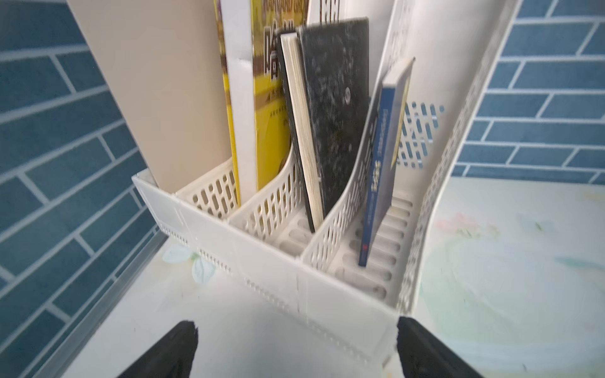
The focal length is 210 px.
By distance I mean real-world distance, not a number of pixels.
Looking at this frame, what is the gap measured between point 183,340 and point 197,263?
0.690 feet

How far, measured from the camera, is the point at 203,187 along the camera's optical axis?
0.861 feet

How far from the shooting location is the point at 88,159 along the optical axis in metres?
0.268

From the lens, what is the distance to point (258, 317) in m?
0.221

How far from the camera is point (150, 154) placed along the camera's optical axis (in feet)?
0.725

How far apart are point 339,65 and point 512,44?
28.8 centimetres

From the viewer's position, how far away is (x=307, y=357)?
0.637 feet

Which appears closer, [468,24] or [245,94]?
[245,94]

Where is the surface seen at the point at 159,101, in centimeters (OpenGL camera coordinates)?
(-13.9, 9.3, -21.5)

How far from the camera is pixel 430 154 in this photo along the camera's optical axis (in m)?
0.303

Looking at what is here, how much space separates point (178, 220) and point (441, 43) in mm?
363

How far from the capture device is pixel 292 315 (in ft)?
0.707

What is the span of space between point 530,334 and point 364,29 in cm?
34.2

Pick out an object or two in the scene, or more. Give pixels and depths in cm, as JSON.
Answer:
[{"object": "cream perforated file rack", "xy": [262, 256], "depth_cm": 18.5}]

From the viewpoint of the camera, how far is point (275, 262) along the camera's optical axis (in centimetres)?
17.8

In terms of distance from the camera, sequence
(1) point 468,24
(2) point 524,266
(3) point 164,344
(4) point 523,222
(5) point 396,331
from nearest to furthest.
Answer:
(3) point 164,344, (5) point 396,331, (1) point 468,24, (2) point 524,266, (4) point 523,222

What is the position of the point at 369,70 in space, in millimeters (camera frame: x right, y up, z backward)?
(98, 164, -288)

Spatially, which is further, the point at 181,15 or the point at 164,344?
the point at 181,15
